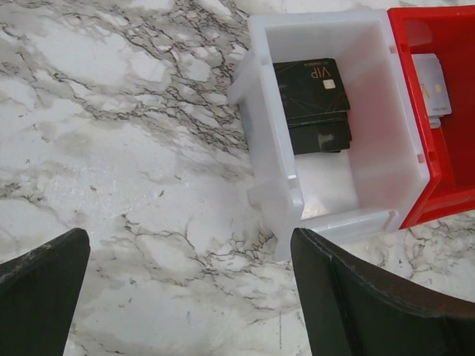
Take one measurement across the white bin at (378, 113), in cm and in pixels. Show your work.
True span ≈ 18.4 cm
Opposite edges: (294, 14), (352, 239)
Span in the image = √((352 − 294)² + (239 − 14)²) = 232 px
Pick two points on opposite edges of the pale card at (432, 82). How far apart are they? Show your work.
True span ≈ 6.5 cm
Opposite edges: (424, 54), (441, 115)
Span in the image = √((441 − 424)² + (115 − 54)²) = 63 px
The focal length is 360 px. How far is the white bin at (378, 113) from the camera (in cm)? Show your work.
Depth = focal length × true span ÷ span in the image = 360 × 18.4 ÷ 232 = 28.6 cm
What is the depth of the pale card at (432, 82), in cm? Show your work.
Depth = focal length × true span ÷ span in the image = 360 × 6.5 ÷ 63 = 37.1 cm
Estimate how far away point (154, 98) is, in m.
0.310
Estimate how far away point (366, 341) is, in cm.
8.4
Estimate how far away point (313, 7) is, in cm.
36.2
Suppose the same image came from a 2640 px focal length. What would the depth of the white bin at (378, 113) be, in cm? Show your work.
Depth = focal length × true span ÷ span in the image = 2640 × 18.4 ÷ 232 = 209.4 cm
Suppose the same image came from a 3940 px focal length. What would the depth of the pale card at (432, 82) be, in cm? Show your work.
Depth = focal length × true span ÷ span in the image = 3940 × 6.5 ÷ 63 = 406.5 cm
